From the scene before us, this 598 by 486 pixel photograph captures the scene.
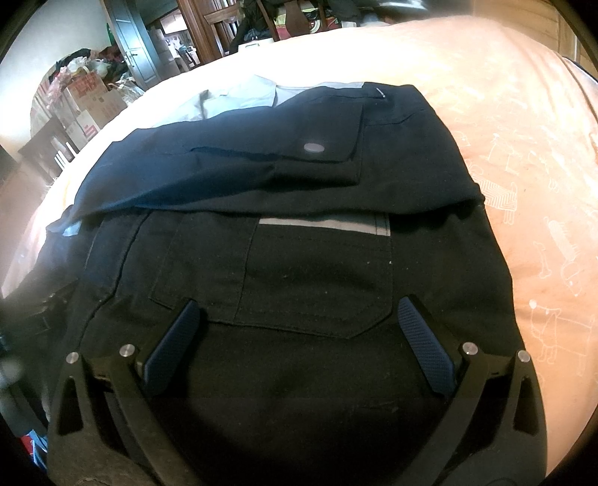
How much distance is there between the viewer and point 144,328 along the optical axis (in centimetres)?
8.9

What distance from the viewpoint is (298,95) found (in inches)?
7.58

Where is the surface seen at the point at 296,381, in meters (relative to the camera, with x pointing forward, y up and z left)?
(0.075, -0.056, -0.001)

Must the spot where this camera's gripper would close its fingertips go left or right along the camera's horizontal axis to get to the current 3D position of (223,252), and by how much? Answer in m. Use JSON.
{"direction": "left", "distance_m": 0.038}

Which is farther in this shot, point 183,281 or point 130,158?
point 130,158

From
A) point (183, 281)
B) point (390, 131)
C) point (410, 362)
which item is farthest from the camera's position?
point (390, 131)

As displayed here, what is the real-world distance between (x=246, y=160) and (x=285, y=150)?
2.5cm

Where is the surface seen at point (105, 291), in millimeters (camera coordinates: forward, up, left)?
(100, -33, 117)

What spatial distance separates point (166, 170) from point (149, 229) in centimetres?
4.4

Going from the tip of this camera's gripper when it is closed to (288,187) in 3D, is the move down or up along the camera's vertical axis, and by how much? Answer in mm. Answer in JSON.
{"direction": "up", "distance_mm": 64}

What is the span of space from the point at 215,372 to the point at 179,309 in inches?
1.17

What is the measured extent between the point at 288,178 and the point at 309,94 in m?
0.122

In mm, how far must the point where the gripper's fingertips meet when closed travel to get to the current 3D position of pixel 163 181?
116

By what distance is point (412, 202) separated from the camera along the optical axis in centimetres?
11.0

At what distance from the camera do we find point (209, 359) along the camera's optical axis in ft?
0.264

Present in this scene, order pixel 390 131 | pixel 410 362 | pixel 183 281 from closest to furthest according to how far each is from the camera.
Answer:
pixel 410 362, pixel 183 281, pixel 390 131

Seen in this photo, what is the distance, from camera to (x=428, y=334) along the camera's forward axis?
66 millimetres

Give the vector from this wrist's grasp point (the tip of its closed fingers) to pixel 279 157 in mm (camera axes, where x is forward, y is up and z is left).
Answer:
(3, 85, 11)

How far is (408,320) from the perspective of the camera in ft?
0.268

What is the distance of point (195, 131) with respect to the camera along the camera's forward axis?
158 mm

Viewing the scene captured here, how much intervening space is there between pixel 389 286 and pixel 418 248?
0.028 m

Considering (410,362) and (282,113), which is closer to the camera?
(410,362)

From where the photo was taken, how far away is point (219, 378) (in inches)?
2.94

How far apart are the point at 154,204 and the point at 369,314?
144mm

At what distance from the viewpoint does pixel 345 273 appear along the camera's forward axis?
4.02 inches

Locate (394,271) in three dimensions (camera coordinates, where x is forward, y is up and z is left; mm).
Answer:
(102, -17, -47)

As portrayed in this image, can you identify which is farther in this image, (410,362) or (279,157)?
(279,157)
